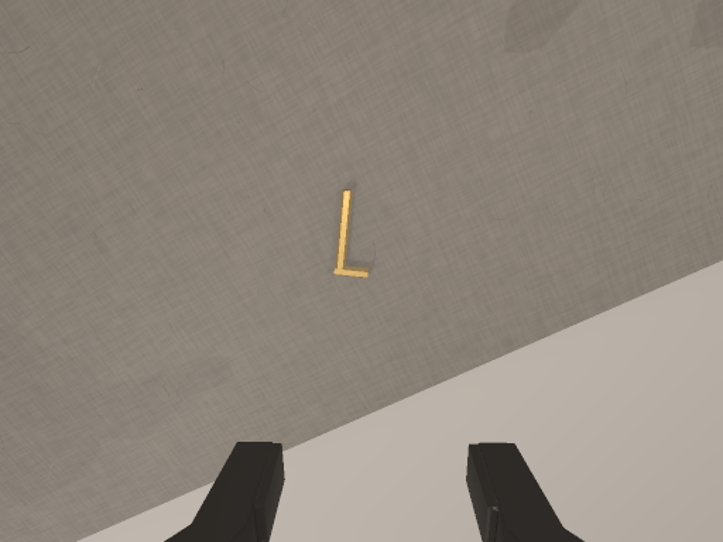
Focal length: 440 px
What is the direct line distance between the point at (705, 309) and the hex key at (345, 237)?
Answer:
17.8 centimetres.
Let me know the depth of the hex key at (345, 237).
Answer:
19.6 centimetres.
Let me know the depth of the point at (705, 309).
Answer:
21.1 centimetres.
How far away does the point at (417, 45) sit from the point where this was shot?
Answer:
17.6 centimetres.
Where along the depth axis is the point at (651, 350), counting from the camera?
Answer:
21.8 centimetres.
Now find how far the point at (585, 34) is from the point at (599, 168).
Answer:
5.4 centimetres.
How far off is the point at (599, 168) from whoever took this picture?
Answer:
18.9 centimetres.
What's the depth to the point at (293, 322)?
Answer:
21.4 centimetres.
